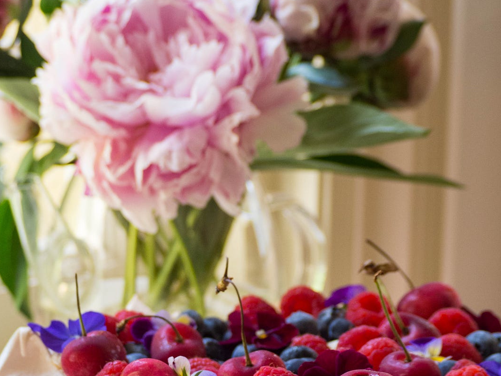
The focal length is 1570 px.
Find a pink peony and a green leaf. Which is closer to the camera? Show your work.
Pink peony: at (167, 95), depth ≈ 66.3 cm
Green leaf: at (350, 167), depth ≈ 79.2 cm
Comparison: 66.3 < 79.2
Closer to the camera: pink peony
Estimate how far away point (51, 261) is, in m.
0.79
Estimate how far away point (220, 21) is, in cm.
66.2
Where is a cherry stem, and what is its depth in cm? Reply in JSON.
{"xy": [241, 307], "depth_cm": 58.6}
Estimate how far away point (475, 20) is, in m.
1.07
